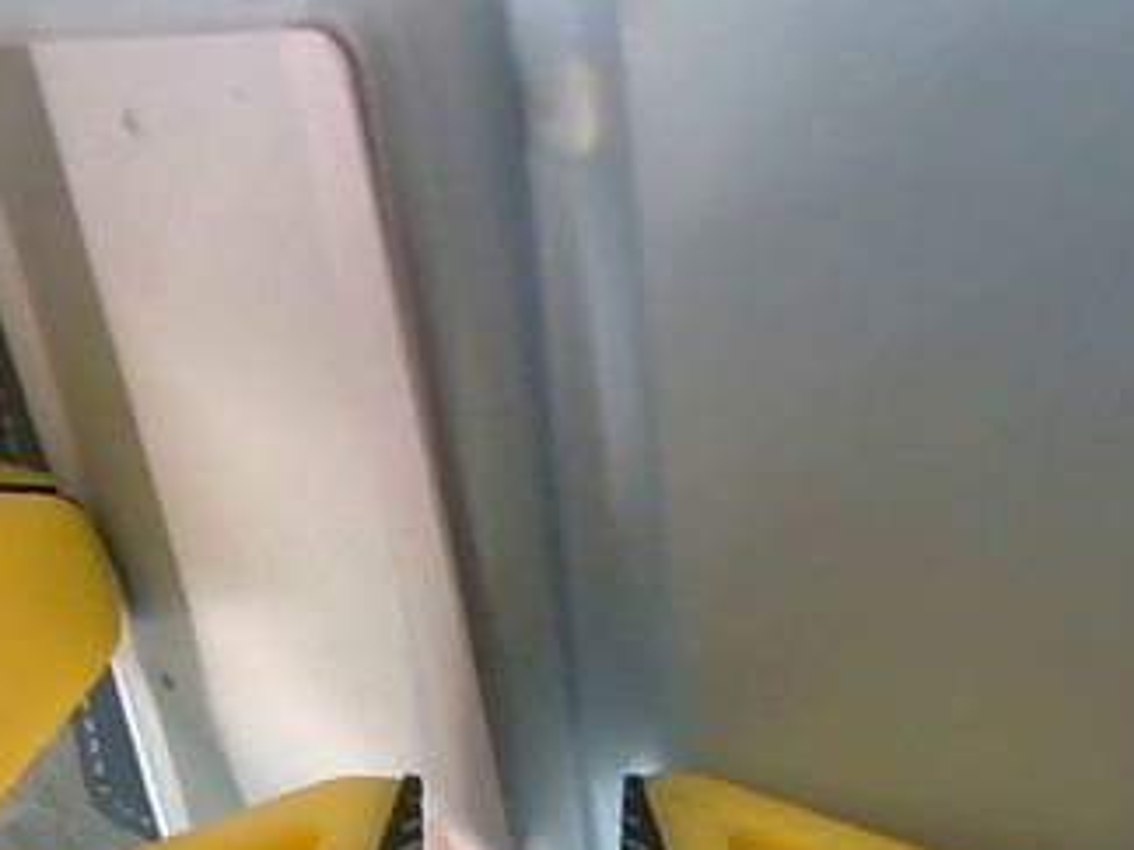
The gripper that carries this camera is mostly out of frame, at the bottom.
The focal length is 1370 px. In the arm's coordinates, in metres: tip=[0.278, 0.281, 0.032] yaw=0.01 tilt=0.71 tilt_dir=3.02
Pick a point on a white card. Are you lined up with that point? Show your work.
White card: pixel (264, 442)
Spot straight below the gripper: (574, 793)
Offset right in the image ~ -0.027 m
Offset up in the image ~ 0.021 m
Image right, in the arm's axes = (cos(yaw), sin(yaw)) = (cos(0.01), sin(0.01)) = (1.000, 0.010)
Image up, in the arm's axes = (-sin(yaw), cos(yaw)) = (-0.010, 1.000)
Move = offset right * image right + offset up * image up = -0.027 * (1.000, 0.010) + 0.021 * (-0.010, 1.000) = (-0.027, 0.021) m
Target = tip + move = (0.278, 0.281) + (-0.027, 0.021) = (0.251, 0.302) m
Distance to move = sqrt((-0.027)**2 + 0.021**2) = 0.034 m
Lined up (within 0.02 m)? 0.034 >= 0.02, so no
